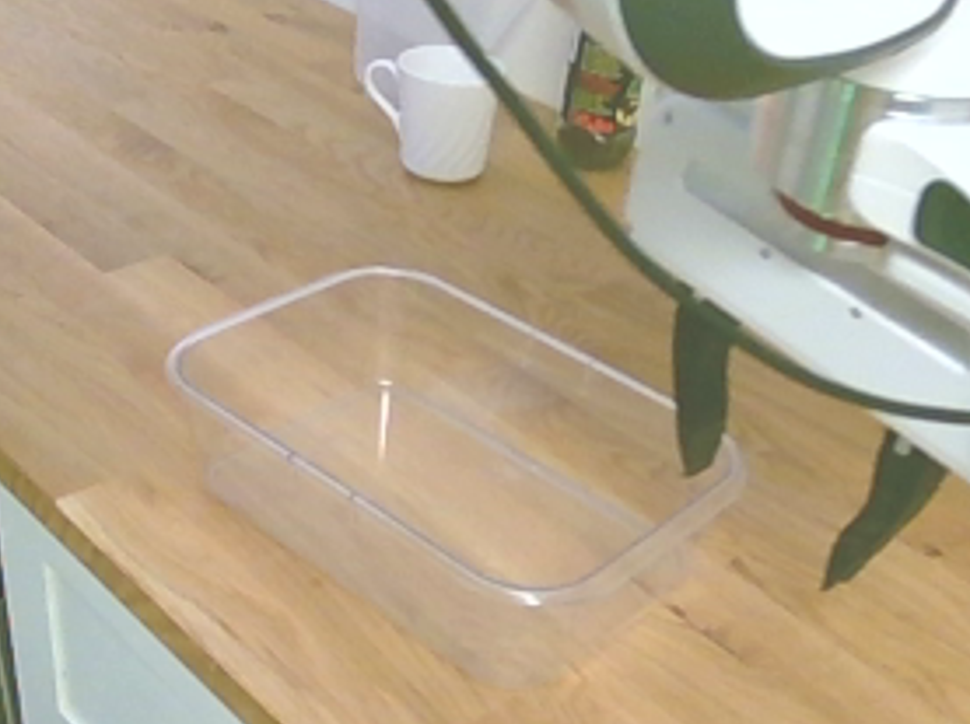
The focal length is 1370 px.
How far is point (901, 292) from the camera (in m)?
0.471
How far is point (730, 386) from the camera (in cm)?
58.7
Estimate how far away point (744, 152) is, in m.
0.502
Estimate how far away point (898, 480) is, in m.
0.511
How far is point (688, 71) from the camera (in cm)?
36.4
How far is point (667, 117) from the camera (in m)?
0.528
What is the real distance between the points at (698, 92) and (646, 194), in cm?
18.2
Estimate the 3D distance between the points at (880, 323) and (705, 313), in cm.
9.6
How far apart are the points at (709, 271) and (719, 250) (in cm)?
1.1
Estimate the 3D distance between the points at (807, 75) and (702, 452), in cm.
25.9
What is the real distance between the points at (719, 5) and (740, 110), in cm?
16.7
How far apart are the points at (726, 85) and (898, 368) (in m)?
0.155
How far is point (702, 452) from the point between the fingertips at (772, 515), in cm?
4.1
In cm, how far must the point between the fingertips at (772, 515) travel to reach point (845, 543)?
5.1
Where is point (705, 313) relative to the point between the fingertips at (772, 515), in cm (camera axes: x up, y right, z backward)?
8.4, -3.5, 3.0
